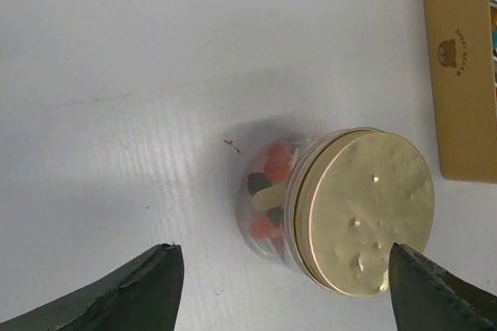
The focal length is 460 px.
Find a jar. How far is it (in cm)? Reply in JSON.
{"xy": [336, 195], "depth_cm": 20.8}
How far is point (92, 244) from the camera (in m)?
0.217
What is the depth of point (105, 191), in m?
0.218
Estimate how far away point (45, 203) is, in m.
0.204
